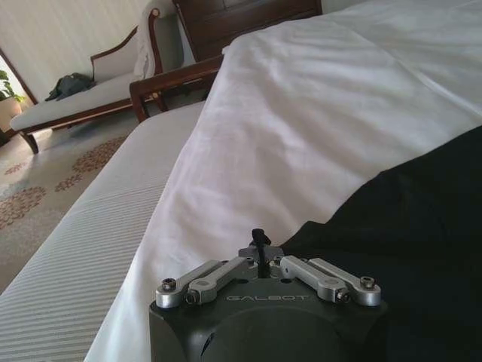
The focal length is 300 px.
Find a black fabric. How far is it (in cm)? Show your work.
Location: (74, 83)
Endpoints: (49, 92), (89, 77)
Size in pixels = √((89 - 49)² + (92 - 77)²) = 43 px
Real size ≈ 44.1 cm
Distance = focal length × real size / size in pixels = 300 × 44.1 / 43 = 307.7 cm
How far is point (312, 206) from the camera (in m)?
0.283
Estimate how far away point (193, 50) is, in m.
2.644
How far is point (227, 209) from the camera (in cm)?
31.2
